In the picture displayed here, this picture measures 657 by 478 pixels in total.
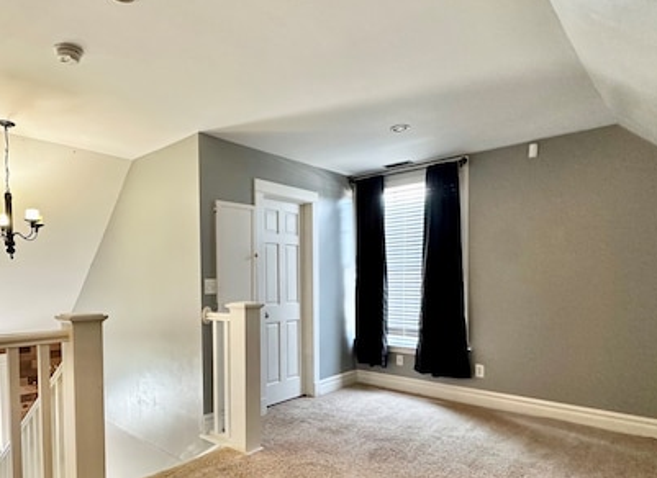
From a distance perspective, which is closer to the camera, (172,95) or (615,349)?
(172,95)

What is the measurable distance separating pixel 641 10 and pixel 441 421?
9.46 ft

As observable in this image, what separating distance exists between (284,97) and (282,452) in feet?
7.87

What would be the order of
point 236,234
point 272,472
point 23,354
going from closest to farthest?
point 272,472
point 236,234
point 23,354

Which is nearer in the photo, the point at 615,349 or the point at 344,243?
the point at 615,349

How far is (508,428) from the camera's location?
131 inches

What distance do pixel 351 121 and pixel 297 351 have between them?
7.37 feet

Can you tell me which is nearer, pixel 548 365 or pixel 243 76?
pixel 243 76

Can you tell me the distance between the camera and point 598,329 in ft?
11.6

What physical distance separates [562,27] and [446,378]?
9.91 ft

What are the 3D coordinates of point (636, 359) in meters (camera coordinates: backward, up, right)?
(-3.39, -0.94, 2.24)

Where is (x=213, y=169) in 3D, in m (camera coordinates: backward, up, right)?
(-3.33, 0.57, -0.98)

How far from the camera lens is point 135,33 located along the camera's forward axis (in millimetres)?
1965

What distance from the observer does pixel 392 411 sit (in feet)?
11.9

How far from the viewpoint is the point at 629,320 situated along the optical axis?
136 inches

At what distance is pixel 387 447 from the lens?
2.82 m

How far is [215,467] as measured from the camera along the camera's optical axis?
2336 mm

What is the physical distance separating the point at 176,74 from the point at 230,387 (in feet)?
6.75

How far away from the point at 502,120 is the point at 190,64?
236 cm

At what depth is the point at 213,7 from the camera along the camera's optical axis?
1857mm

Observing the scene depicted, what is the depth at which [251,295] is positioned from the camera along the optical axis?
11.6 feet

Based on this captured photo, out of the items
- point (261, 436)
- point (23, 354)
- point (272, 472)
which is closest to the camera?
point (272, 472)

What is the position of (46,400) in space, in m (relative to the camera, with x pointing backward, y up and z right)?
(-1.66, -0.77, -1.35)
